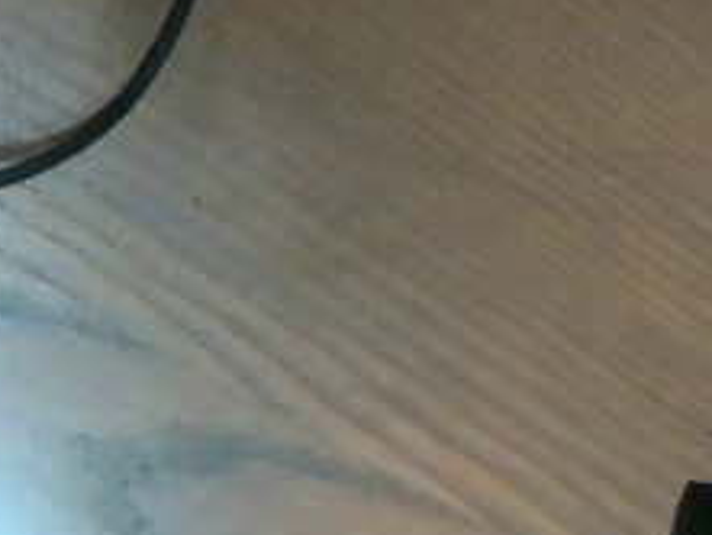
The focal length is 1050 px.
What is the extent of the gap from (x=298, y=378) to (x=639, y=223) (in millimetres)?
101

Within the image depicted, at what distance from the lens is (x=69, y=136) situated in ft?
0.818

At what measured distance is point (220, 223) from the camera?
0.265 meters

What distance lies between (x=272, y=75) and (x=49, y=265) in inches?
2.89

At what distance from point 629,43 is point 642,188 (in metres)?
0.039

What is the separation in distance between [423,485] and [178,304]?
0.086 m

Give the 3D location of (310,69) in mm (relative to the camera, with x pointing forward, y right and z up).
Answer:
(261, -12, 50)

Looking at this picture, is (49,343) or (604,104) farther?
(604,104)

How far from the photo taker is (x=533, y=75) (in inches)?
10.88

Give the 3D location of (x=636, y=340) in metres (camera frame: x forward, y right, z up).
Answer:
(0.304, 0.075, -0.019)

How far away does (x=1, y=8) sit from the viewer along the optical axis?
0.237m

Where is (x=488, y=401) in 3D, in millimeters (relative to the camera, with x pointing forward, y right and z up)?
(297, 34, -35)

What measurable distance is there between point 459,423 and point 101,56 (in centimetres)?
13.8

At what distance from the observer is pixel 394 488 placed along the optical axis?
297mm

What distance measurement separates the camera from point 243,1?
0.252 meters

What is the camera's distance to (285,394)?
0.924ft

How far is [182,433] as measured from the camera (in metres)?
0.277

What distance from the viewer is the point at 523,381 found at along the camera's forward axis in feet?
0.979

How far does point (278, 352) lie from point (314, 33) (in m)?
0.083
